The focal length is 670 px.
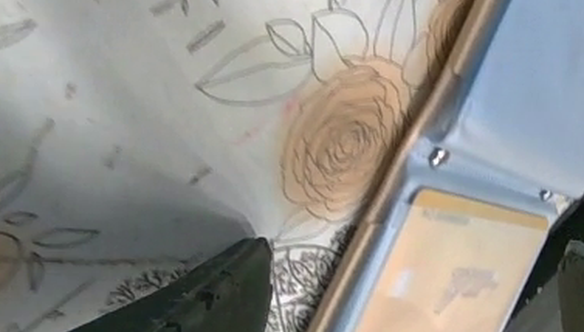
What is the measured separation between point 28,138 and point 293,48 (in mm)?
50

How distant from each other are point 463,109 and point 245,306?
3.15 inches

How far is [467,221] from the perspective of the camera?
0.645 ft

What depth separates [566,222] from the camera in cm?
26.8

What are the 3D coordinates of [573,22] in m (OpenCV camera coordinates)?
(0.082, -0.042, 0.183)

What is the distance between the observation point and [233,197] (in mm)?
144

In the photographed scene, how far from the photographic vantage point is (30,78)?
0.109 m

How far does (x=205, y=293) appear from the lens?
0.364 feet

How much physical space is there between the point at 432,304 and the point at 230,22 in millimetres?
116

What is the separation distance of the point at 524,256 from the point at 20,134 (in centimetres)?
17.5

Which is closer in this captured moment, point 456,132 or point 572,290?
point 572,290

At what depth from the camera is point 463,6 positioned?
0.160 m

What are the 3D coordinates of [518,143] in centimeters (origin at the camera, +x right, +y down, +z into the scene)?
(6.9, -0.7, 19.5)

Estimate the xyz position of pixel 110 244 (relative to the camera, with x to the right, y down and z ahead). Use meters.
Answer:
(-0.033, 0.015, 0.131)

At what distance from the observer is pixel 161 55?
12.0cm

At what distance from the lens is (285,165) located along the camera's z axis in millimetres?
149

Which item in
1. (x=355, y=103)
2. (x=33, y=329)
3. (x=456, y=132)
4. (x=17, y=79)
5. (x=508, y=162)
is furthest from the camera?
(x=508, y=162)

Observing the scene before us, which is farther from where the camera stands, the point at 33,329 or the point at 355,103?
the point at 355,103

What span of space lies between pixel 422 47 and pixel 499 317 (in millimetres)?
123

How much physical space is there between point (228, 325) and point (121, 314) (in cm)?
2.3

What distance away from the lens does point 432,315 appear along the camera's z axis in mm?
203

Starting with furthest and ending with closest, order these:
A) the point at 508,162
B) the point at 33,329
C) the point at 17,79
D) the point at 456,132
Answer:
1. the point at 508,162
2. the point at 456,132
3. the point at 33,329
4. the point at 17,79
